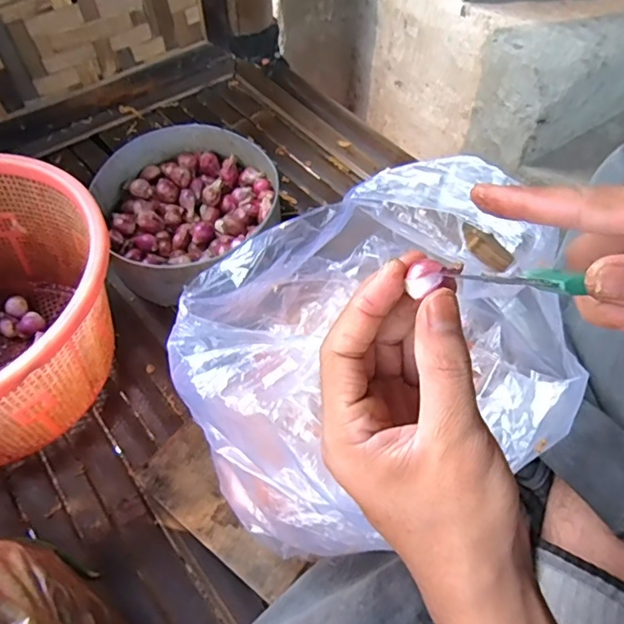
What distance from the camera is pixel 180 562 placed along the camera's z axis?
409 mm

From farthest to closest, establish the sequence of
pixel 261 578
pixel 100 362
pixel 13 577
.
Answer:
pixel 100 362 → pixel 261 578 → pixel 13 577

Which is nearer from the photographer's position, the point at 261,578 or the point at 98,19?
the point at 261,578

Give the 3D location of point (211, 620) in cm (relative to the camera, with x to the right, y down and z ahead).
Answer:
(-7.3, 22.4, 38.5)

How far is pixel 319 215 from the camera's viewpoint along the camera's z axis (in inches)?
13.12

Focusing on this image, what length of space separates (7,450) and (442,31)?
1.043 m

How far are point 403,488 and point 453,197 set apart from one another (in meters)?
0.176

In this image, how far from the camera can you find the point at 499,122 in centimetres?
104.6

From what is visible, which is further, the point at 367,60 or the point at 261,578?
the point at 367,60

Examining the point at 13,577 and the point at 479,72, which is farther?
the point at 479,72

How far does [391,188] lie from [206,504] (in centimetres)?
27.5

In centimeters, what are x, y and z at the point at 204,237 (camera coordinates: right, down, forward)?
(-11.2, -7.8, 55.5)

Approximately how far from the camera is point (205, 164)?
0.605 metres

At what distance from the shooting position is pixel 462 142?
3.782 ft

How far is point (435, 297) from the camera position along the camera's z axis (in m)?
0.199

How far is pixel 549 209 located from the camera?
212 millimetres

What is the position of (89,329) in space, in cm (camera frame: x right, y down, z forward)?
(-16.9, 1.4, 40.3)

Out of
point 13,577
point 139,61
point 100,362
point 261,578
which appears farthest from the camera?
point 139,61

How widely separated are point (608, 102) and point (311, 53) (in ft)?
2.135

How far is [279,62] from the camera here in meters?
0.786

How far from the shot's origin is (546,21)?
0.973 m

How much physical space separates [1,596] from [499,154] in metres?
1.084

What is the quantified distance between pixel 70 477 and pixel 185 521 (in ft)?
0.376
